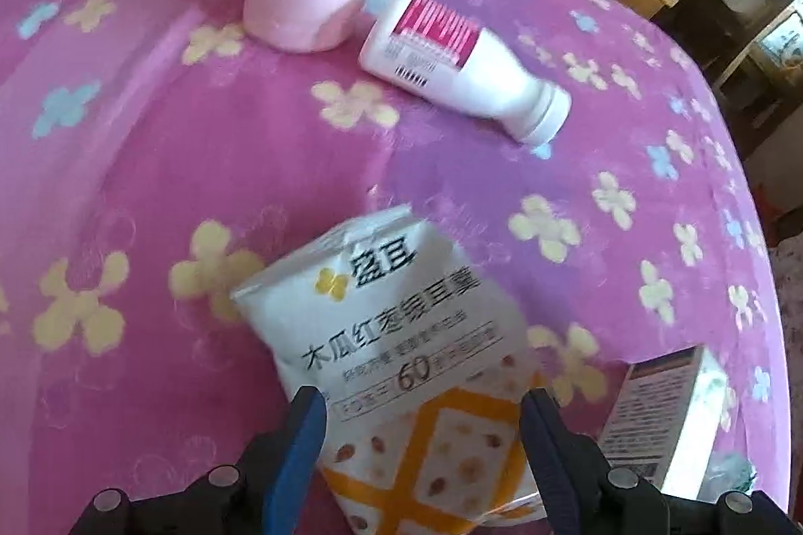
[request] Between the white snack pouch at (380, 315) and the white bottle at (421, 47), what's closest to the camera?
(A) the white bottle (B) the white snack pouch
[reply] B
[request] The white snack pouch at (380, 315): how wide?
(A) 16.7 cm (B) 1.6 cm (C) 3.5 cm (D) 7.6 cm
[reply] D
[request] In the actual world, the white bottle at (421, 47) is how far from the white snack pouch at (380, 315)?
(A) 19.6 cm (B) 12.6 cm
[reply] B
